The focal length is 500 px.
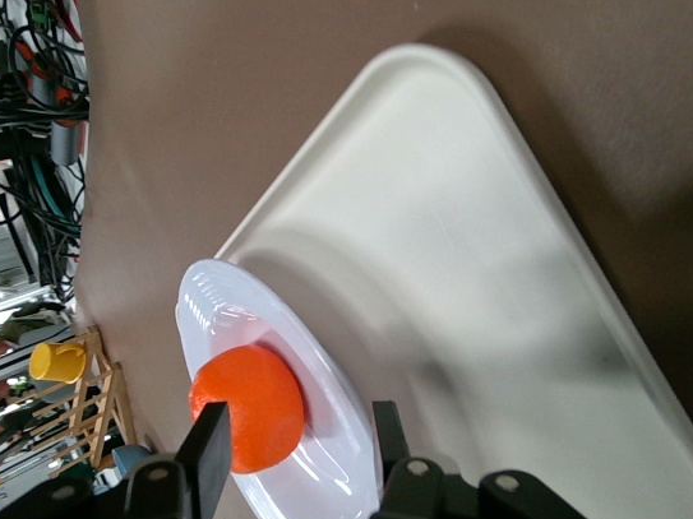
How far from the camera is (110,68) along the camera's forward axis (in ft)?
1.303

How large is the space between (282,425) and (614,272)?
8.16 inches

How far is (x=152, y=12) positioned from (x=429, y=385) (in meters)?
0.281

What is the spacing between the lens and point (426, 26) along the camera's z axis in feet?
0.515

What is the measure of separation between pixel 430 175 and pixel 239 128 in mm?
139

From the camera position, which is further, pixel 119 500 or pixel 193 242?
pixel 193 242

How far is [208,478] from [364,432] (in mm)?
86

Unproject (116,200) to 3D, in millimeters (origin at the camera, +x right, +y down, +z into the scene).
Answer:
(-248, -63, 522)

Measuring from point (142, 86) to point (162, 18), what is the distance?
2.91 inches

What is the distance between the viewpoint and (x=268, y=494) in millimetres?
388

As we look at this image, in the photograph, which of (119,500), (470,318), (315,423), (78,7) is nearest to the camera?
(119,500)

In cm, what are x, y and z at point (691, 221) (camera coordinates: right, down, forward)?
(8.3, -0.9, 12.0)

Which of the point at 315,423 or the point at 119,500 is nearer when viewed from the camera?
the point at 119,500

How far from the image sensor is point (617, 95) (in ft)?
0.402

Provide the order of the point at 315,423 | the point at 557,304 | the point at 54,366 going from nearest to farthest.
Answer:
the point at 557,304 < the point at 315,423 < the point at 54,366

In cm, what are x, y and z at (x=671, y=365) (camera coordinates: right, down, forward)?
(8.8, 2.9, 13.6)

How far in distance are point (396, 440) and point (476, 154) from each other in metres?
0.087

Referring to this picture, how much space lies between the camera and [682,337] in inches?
5.16

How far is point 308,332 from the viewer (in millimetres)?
205

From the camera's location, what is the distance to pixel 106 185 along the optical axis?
1.756 ft

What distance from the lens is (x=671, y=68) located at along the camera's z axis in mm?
112

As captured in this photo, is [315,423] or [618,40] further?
[315,423]

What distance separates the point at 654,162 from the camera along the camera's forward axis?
122mm
